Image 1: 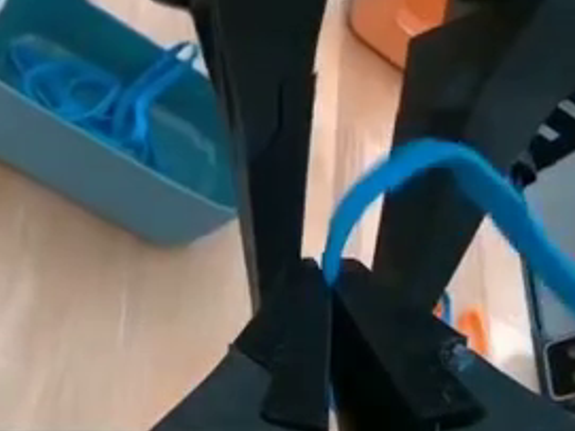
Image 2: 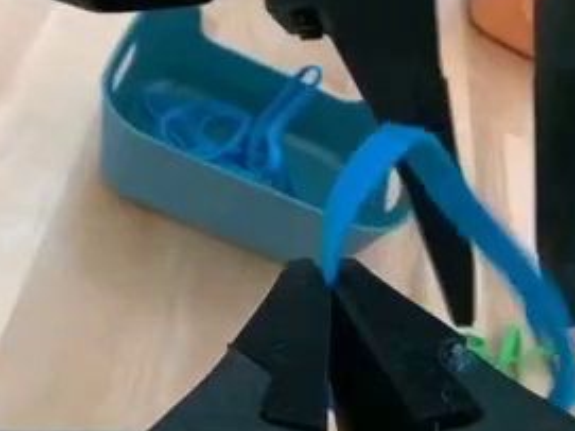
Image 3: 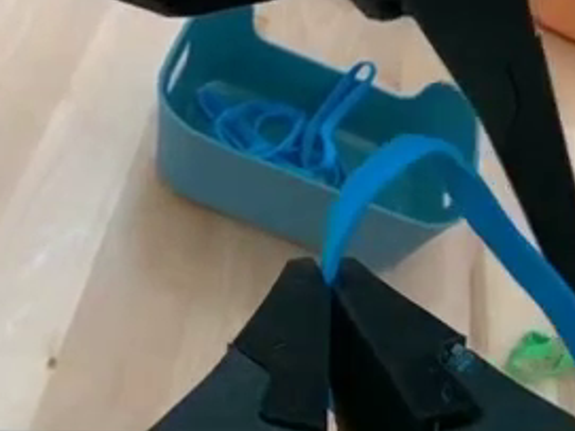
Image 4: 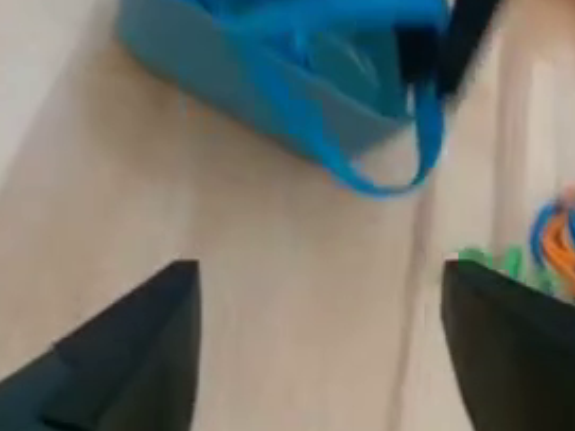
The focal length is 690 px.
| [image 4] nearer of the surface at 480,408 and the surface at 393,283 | the surface at 480,408 |
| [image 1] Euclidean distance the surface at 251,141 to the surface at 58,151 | 20.1 centimeters |
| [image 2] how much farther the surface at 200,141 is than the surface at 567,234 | 22.7 centimeters |
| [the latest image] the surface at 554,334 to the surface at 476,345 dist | 1.8 centimeters |
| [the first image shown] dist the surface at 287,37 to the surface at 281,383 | 6.6 centimeters |
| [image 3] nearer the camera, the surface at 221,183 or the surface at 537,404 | the surface at 537,404 |
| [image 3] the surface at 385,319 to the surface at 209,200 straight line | 25.3 centimeters |
